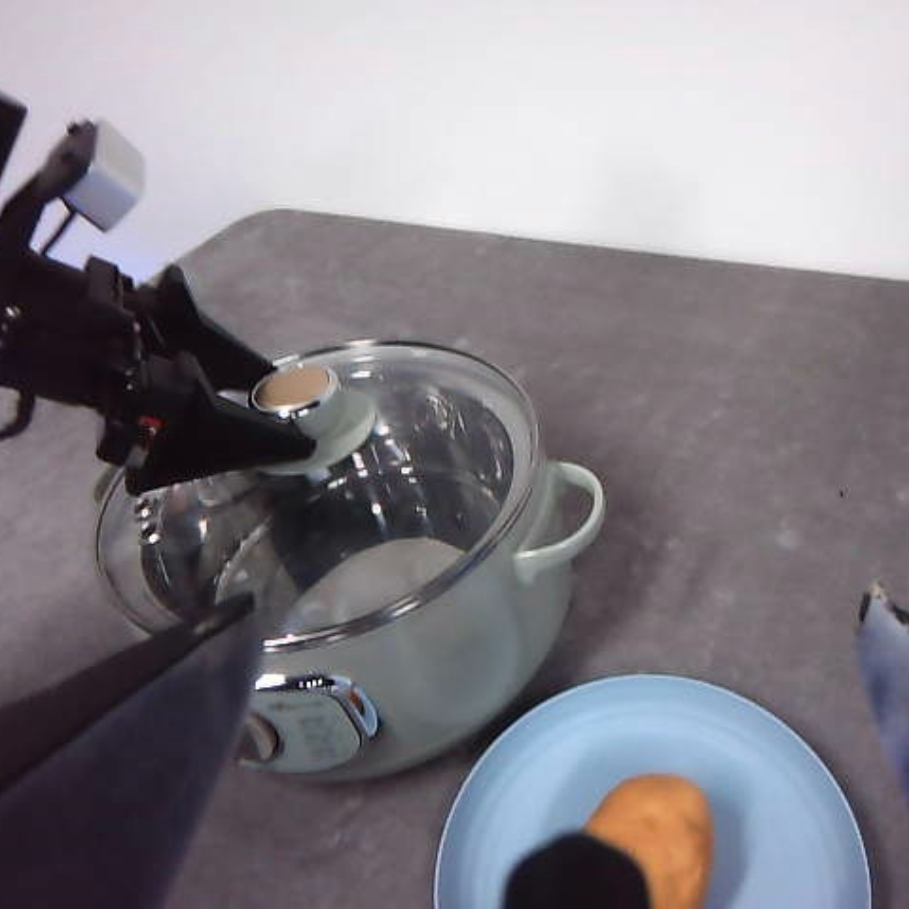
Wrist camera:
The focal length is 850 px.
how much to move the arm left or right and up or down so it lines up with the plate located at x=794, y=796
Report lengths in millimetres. 117 mm to the right; 246 mm down
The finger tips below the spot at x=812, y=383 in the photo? yes
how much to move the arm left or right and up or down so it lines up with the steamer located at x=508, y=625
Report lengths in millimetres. 27 mm to the left; 171 mm down
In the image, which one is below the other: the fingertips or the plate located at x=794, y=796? the plate located at x=794, y=796
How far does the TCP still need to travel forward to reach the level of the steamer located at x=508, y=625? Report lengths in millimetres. roughly 263 mm
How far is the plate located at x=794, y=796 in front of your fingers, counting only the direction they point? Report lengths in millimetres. roughly 224 mm
